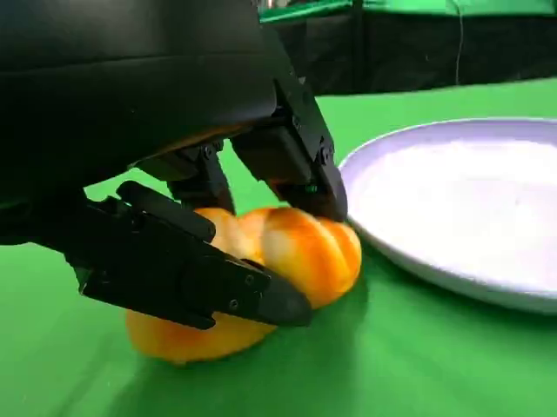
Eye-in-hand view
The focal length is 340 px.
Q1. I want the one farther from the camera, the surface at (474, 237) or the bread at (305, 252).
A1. the surface at (474, 237)

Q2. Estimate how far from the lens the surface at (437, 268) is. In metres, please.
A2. 0.140 metres

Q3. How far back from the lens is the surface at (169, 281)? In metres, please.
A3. 0.094 metres

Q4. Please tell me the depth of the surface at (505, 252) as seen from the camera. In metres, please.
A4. 0.176 metres

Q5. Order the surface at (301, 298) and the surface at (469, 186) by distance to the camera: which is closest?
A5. the surface at (301, 298)

